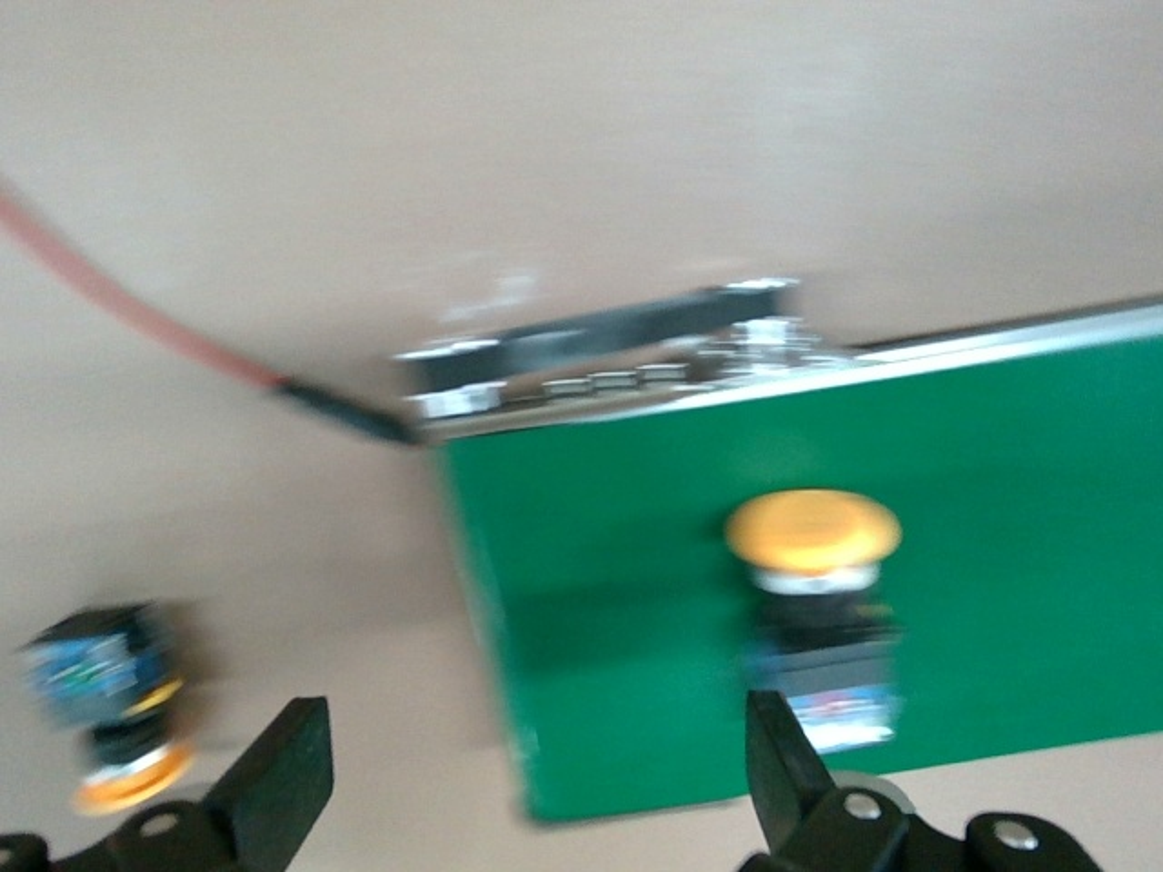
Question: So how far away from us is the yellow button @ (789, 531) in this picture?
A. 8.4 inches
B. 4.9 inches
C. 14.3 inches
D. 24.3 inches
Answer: A

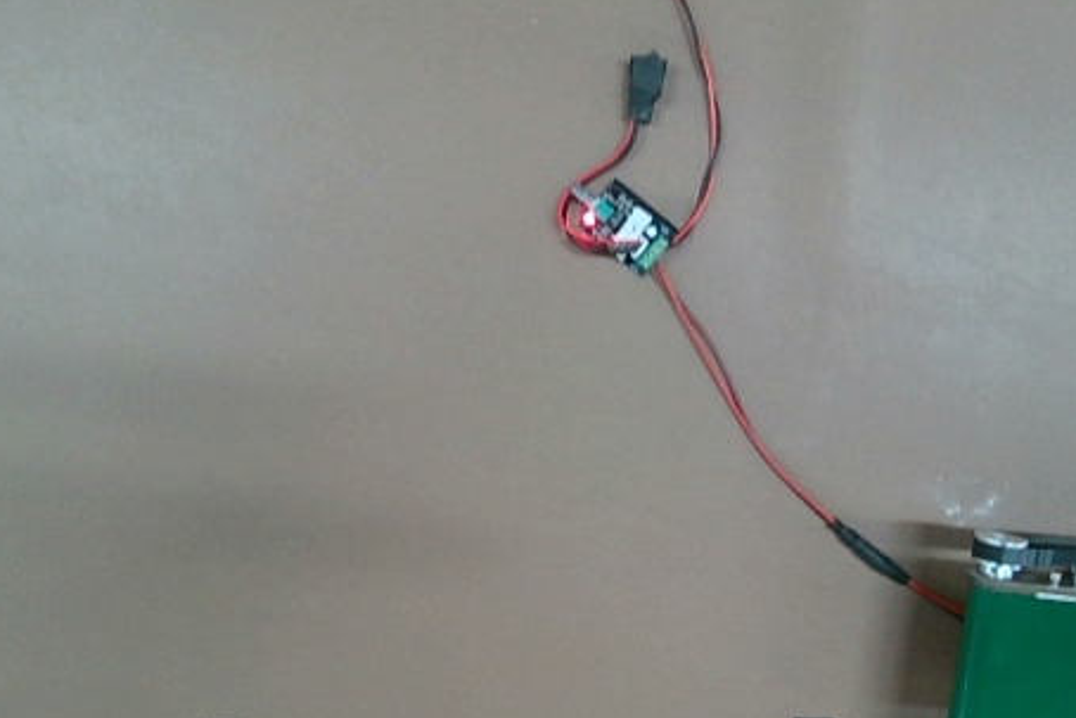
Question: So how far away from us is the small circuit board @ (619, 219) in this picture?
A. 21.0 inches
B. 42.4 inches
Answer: A

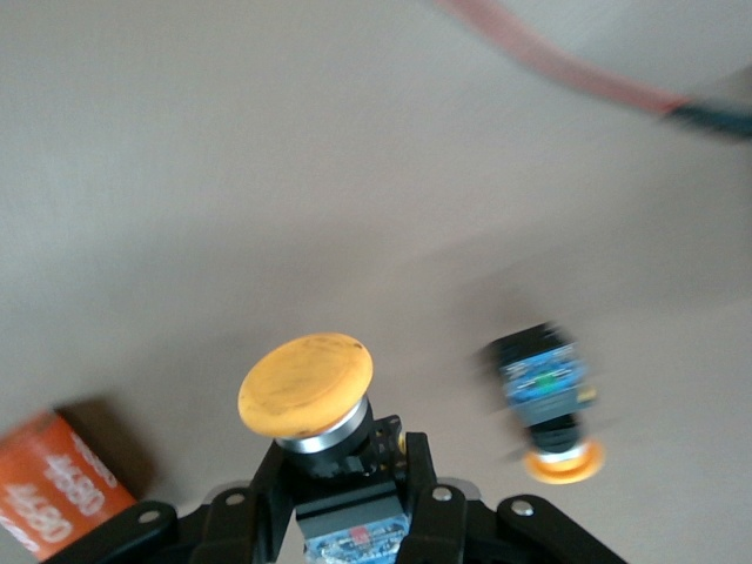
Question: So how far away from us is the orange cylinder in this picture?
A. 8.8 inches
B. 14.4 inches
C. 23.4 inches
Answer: A

